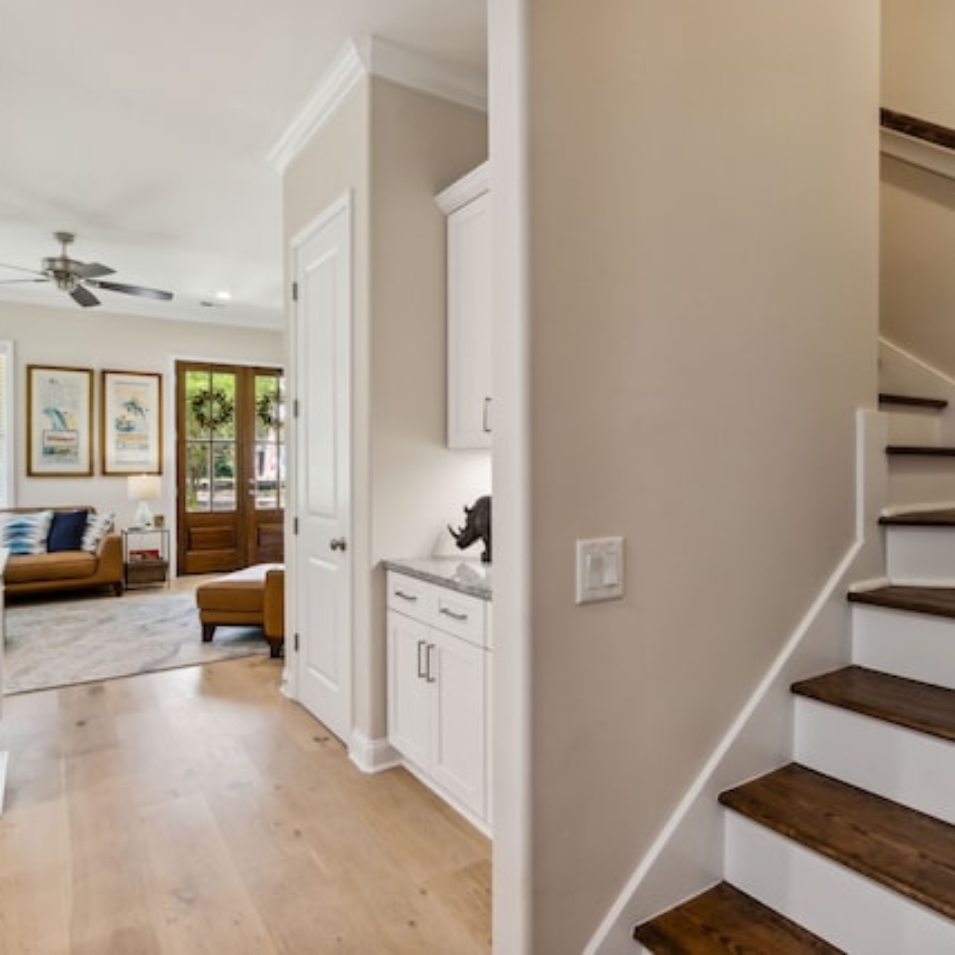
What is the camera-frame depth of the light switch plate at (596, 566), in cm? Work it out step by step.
Opposite edges: (599, 537), (599, 602)
Physical size parallel to the image plane ≈ 12.3 cm
Size in the image = 602 − 537 = 65 px
Focal length ≈ 660 px
Distance = focal length × physical size ÷ size in the image = 660 × 12.3 ÷ 65 = 124.9 cm
